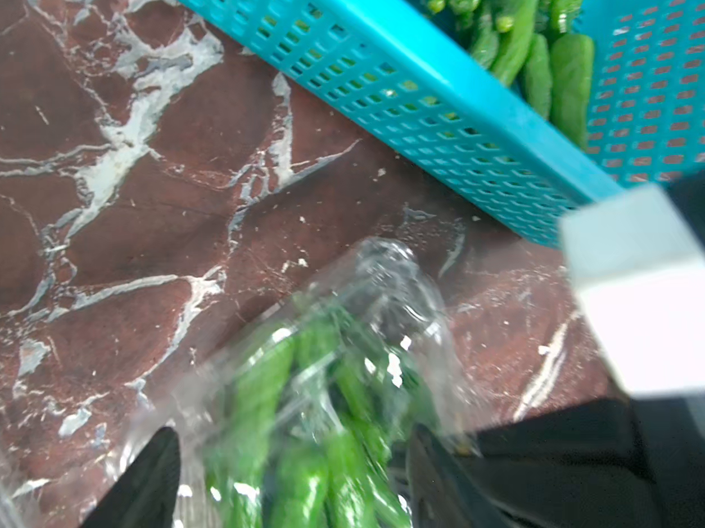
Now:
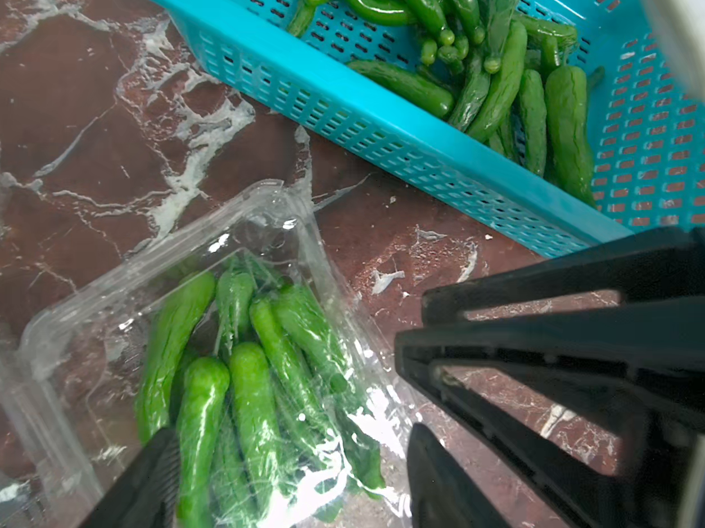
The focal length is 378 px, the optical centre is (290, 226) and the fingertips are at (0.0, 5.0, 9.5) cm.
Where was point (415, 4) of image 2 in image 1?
out of view
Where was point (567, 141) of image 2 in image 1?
[570, 118]
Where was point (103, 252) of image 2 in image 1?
[11, 226]
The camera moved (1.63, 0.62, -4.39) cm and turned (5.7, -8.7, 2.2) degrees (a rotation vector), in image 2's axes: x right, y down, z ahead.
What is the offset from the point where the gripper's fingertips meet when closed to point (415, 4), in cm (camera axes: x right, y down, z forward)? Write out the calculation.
Match in image 1: out of view, so can't triangulate
Depth by eye ≈ 23.5 cm
Right of the camera ≈ 7.8 cm
Down from the camera ≈ -12.9 cm
Offset = (right, down, depth) − fingertips = (7.8, -12.9, 23.5) − (0.0, 5.0, 9.5) = (7.8, -17.9, 14.0) cm
Between the fingers? no
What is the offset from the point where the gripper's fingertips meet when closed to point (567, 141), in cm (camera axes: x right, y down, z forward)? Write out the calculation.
Match in image 1: (570, 118)
Lens distortion: small
Without the rotation = (570, 118) rotated by (-5.7, 8.7, -2.2) degrees = (657, 133)
Shift in x = 657 − 567 = 90 px
Pixels from centre = 657 − 290 = 367 px
Depth = (focal length × move right − pixels from centre × move ahead) / shift = (378 × 1.63 − 367 × (-4.39)) / 90 = (616.14 − (-1611.13)) / 90 = 2227.27 / 90 = 24.7 cm
Right of the camera ≈ 18.1 cm
Down from the camera ≈ -5.2 cm
Offset = (right, down, depth) − fingertips = (18.1, -5.2, 24.7) − (0.0, 5.0, 9.5) = (18.1, -10.2, 15.2) cm
Between the fingers? no
